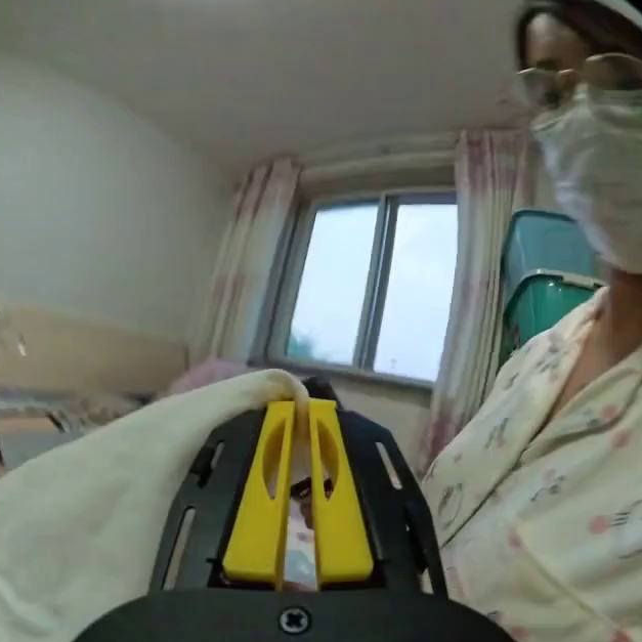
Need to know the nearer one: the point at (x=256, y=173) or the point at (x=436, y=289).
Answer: For the point at (x=256, y=173) versus the point at (x=436, y=289), closer to the camera is the point at (x=436, y=289).
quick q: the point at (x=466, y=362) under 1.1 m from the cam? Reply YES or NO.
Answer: NO
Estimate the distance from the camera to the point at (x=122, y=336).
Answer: The distance between the lens and the point at (x=122, y=336) is 2.37 m.
